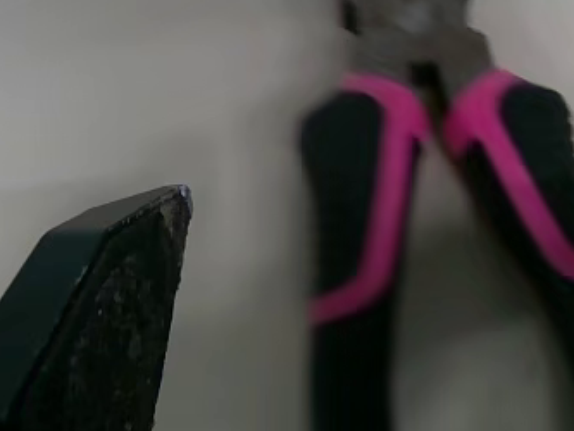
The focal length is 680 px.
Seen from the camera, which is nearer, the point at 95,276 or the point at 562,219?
the point at 95,276

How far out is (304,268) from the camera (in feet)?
0.376

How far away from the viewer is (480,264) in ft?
0.380

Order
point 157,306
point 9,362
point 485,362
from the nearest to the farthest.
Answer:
point 9,362
point 157,306
point 485,362

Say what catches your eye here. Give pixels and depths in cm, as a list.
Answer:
- pliers (449, 76): 11.5 cm

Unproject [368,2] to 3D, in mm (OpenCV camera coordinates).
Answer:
(15, -40, 124)

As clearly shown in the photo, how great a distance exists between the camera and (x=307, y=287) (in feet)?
0.373

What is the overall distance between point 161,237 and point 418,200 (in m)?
0.050

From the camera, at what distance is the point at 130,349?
3.13 inches

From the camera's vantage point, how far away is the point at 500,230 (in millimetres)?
110

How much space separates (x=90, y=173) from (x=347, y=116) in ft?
0.152

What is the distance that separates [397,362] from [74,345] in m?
0.060

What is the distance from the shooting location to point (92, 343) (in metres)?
0.070

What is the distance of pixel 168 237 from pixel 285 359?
0.030m

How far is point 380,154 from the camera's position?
11.2cm

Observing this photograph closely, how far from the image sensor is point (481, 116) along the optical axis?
4.36 inches

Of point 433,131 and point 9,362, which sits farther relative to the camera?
point 433,131

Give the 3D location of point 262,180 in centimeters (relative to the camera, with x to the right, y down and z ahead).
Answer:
(-0.4, -0.6, 12.0)
